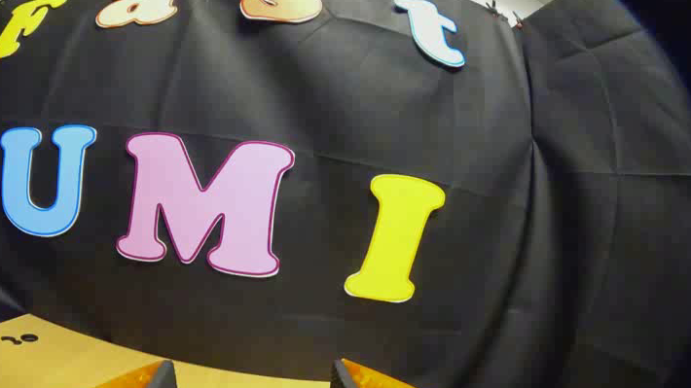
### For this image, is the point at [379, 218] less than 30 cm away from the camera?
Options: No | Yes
No

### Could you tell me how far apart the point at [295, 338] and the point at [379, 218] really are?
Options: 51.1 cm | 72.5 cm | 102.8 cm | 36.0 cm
36.0 cm

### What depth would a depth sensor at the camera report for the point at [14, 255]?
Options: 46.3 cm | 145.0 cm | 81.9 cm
46.3 cm

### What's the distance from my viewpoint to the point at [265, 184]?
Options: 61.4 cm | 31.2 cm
61.4 cm

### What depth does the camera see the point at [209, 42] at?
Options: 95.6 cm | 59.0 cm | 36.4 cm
59.0 cm

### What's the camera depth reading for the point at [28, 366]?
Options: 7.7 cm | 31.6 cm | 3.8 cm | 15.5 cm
31.6 cm

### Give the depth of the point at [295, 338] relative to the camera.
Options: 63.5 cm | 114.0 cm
63.5 cm

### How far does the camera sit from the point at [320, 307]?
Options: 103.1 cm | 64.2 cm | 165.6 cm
64.2 cm

